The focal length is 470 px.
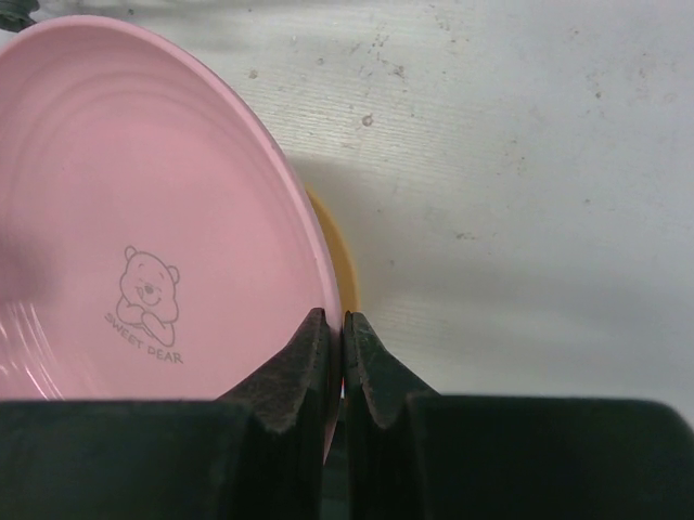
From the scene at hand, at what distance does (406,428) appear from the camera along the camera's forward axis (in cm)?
3.3

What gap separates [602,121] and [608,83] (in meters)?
0.021

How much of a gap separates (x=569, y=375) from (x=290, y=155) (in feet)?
0.710

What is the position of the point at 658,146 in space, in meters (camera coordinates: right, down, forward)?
(0.173, -0.063, 0.259)

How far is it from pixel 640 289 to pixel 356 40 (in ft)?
0.724

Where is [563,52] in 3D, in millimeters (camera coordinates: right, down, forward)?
(121, -116, 262)

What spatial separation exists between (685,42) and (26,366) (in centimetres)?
37.4

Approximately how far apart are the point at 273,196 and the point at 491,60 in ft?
0.613

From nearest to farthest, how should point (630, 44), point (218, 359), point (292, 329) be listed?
point (292, 329) < point (218, 359) < point (630, 44)

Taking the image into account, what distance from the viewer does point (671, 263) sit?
26.4 centimetres

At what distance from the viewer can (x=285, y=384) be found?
0.280 ft

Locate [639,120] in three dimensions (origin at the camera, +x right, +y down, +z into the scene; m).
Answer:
(0.162, -0.077, 0.259)

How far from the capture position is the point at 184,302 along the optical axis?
0.591 feet

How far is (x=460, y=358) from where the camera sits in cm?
29.1

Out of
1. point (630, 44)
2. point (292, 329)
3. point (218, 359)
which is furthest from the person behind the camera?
point (630, 44)

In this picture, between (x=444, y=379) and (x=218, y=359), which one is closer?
(x=218, y=359)

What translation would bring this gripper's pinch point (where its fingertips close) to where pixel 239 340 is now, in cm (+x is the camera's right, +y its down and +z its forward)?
(-3.6, 1.2, 2.4)

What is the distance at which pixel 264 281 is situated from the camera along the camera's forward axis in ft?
0.528

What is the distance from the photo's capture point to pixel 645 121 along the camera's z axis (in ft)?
0.849

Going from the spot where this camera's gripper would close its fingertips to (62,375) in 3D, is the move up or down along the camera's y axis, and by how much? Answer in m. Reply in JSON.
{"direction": "down", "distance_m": 0.035}

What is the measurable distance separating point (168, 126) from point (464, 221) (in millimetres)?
181

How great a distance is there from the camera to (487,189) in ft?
0.909

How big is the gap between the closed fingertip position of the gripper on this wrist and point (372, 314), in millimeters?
150

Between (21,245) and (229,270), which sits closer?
(229,270)

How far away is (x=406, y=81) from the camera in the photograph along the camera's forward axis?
0.278m

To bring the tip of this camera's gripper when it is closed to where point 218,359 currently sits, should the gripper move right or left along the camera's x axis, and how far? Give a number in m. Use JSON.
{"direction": "left", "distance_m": 0.045}

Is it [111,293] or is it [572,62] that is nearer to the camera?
[111,293]
